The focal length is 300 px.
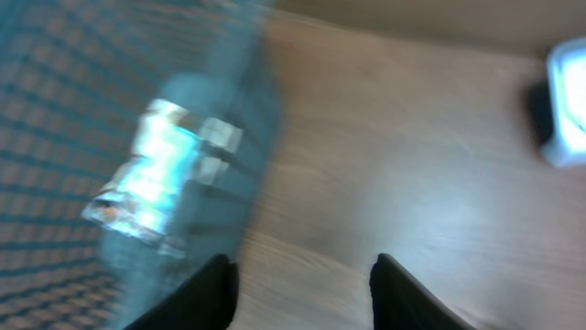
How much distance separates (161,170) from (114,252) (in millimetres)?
169

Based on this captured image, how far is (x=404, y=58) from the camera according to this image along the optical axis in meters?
0.48

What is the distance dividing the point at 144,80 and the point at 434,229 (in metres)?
0.51

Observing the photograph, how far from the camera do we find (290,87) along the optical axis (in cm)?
50.9

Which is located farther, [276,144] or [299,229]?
[276,144]

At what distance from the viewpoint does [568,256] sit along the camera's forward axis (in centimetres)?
38.1

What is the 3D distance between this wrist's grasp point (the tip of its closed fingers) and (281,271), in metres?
0.38

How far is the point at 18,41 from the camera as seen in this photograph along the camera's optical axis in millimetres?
332

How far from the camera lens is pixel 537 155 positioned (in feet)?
1.35

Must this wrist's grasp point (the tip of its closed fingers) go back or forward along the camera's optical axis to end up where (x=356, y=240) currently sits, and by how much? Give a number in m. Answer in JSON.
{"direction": "forward", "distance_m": 0.342}

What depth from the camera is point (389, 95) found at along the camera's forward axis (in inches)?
18.55

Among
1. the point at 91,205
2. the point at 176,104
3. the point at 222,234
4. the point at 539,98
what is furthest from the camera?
the point at 176,104

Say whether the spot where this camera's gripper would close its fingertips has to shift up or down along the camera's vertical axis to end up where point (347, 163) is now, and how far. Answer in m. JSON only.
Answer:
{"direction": "up", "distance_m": 0.037}

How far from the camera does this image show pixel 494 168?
0.42 m

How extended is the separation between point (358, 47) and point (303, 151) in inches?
7.91

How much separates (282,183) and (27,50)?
1.177 feet

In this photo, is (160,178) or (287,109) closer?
(160,178)

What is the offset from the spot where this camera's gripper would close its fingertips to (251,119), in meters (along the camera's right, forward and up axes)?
(-0.049, 0.252, 0.088)

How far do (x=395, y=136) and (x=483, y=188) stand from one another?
14.3cm

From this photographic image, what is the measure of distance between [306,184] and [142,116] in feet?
1.01

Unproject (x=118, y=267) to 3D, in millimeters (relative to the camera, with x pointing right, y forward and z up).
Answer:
(-284, 476, -163)

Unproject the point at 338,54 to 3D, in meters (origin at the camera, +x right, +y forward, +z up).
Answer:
(0.075, 0.504, 0.189)

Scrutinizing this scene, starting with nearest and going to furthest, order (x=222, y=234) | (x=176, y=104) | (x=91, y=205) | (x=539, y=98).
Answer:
1. (x=222, y=234)
2. (x=539, y=98)
3. (x=91, y=205)
4. (x=176, y=104)

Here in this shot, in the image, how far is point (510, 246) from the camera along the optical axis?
39.6cm

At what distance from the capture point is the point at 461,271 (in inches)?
15.82

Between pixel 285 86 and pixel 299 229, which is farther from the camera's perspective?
pixel 285 86

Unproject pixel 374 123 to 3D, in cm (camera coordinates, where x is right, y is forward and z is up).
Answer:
(12.7, 46.7, 6.7)
